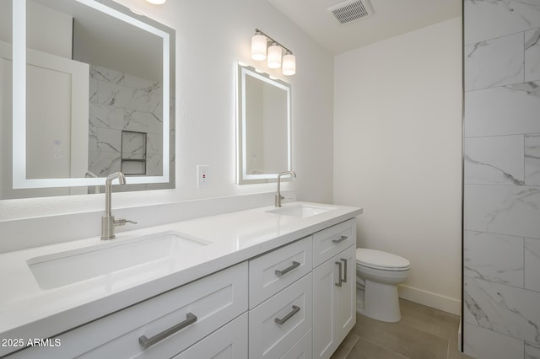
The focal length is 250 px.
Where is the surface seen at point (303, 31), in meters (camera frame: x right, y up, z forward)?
(0.29, 1.30, 2.20)

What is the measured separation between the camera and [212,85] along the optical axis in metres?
1.44

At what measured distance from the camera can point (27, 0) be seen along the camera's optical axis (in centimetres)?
85

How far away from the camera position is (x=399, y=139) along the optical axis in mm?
2303

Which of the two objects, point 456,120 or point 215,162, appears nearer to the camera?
point 215,162

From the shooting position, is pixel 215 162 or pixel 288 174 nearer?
pixel 215 162

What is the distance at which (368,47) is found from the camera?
8.10ft

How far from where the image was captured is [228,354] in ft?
2.58

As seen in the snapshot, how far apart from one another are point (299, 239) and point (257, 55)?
1.24m

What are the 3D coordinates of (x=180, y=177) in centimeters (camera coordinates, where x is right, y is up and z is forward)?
(-46, 1, 129)

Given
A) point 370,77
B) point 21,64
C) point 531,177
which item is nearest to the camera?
point 21,64

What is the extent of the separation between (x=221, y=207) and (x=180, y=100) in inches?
24.3

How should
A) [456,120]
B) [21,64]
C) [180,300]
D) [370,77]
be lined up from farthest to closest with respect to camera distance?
[370,77]
[456,120]
[21,64]
[180,300]

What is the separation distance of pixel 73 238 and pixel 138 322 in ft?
1.79

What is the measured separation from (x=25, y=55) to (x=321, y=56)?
2242mm

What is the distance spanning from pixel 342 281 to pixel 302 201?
0.78 metres

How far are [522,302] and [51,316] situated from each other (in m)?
2.13

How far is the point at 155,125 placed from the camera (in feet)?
3.90

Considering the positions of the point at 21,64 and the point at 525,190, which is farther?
the point at 525,190

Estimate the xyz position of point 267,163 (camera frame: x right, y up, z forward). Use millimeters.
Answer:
(-22, 120, 1831)

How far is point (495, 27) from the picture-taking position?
151 cm

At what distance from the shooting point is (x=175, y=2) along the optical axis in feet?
4.12

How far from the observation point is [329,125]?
262 cm
